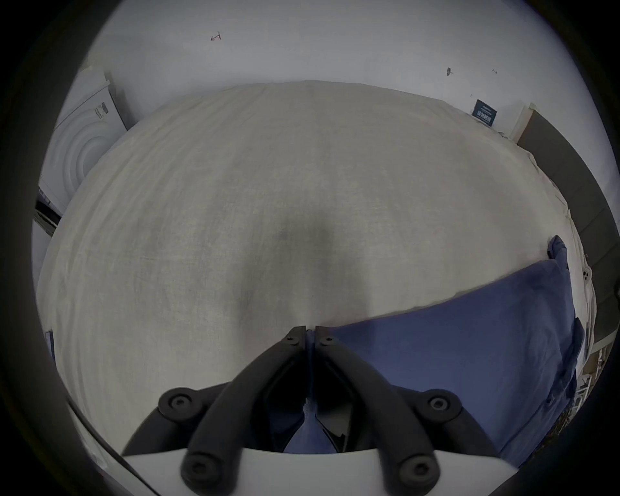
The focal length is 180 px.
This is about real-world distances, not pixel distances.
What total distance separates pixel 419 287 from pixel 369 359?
0.07 meters

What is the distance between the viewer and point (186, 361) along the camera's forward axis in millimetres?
101

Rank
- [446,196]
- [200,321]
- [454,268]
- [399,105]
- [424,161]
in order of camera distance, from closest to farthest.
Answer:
[200,321] < [454,268] < [446,196] < [424,161] < [399,105]

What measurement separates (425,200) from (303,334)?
182mm

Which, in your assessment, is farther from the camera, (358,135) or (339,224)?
(358,135)

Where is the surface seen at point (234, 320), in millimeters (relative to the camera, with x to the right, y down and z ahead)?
(-55, 52, 118)

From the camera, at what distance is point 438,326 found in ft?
0.37

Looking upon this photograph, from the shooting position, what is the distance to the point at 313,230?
151 millimetres

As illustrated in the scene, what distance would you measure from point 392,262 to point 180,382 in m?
0.20

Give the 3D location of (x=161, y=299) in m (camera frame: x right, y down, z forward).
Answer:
(-0.129, 0.044, 0.121)

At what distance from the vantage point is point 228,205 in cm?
16.3

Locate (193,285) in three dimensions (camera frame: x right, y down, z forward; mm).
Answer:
(-96, 30, 128)

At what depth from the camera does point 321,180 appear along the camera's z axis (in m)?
0.18

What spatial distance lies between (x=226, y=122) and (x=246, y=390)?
0.38 metres

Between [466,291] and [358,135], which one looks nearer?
[466,291]

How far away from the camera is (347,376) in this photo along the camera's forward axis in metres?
0.06

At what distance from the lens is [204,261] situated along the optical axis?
0.451ft

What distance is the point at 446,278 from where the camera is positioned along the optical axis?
133mm

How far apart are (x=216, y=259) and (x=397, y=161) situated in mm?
234

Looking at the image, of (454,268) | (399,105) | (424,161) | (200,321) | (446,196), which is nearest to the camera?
(200,321)

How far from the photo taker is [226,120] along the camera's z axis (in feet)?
0.89

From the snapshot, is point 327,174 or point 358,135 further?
point 358,135

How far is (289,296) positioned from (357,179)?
13.7 cm
